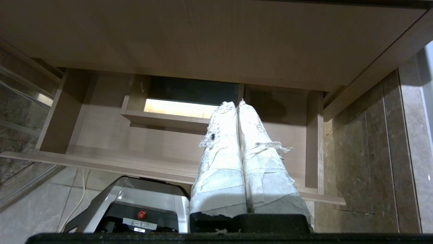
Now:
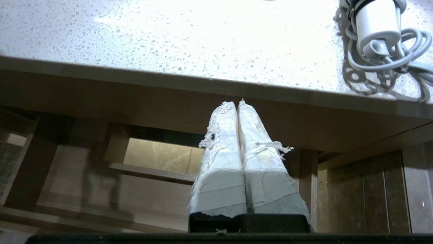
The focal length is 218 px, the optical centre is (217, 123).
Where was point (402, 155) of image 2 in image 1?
[398, 75]
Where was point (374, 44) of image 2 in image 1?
out of view
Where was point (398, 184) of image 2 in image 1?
[396, 101]
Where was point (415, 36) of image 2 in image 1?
out of view
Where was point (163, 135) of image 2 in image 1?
[177, 95]
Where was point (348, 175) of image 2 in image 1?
[352, 115]
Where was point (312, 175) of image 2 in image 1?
[318, 115]
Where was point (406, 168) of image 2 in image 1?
[402, 86]
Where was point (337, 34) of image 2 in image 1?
out of view
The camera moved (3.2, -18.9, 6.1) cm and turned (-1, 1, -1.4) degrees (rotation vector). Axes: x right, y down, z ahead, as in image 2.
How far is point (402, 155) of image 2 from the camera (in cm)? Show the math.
Same point in image 1: (398, 75)
Lens distortion: small
With the camera's turn undone = (398, 75) rotated by (1, -1, 1.4) degrees = (393, 76)
Disparity in y = 76 − 155 = -79 px
Pixels from centre = 76 − 123 = -47 px
Depth = (focal length × move down − pixels from centre × move ahead) ÷ disparity = (218 × (-18.9) − (-47) × 6.1) ÷ (-79) = (-4120.2 − (-286.7)) ÷ (-79) = -3833.5 ÷ (-79) = 48.5 cm
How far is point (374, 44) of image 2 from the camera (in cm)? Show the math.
Same point in image 1: out of view, so can't triangulate
Depth ≈ 23.0 cm
